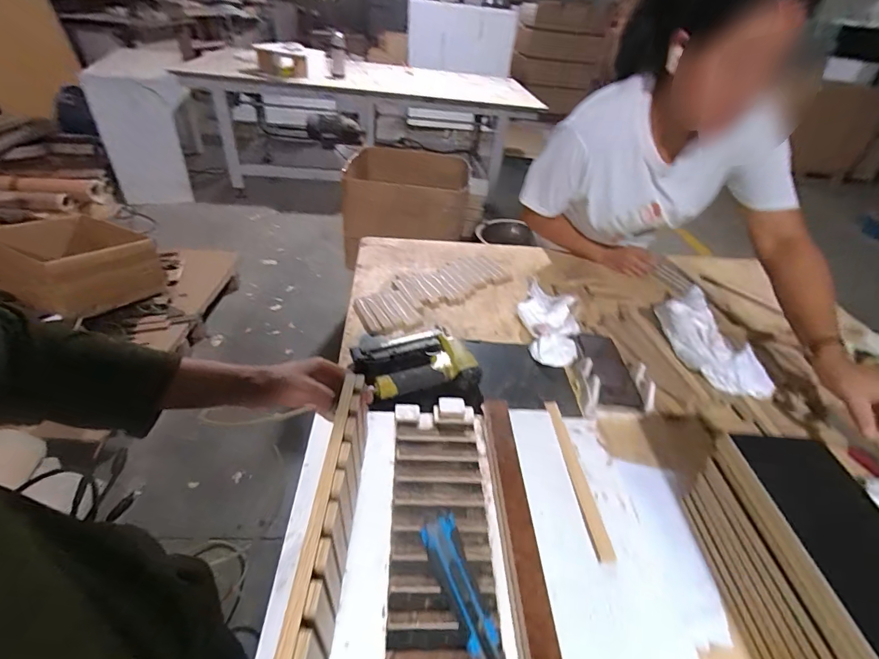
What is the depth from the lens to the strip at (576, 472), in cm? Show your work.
Edge pixels: (550, 401), (608, 563)
Real size across the line of sight: about 23.6 cm
Size in the image = sqrt((608 - 550)^2 + (563 - 401)^2) = 172 px
Focal length: about 410 px
Depth = focal length * real size / size in the image = 410 * 23.6 / 172 = 56.3 cm
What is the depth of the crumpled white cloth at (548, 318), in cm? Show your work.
Edge pixels: (533, 279), (545, 366)
Real size across the line of sight: about 17.9 cm
Size in the image = sqrt((545 - 533)^2 + (366 - 279)^2) = 88 px
Depth = focal length * real size / size in the image = 410 * 17.9 / 88 = 83.4 cm
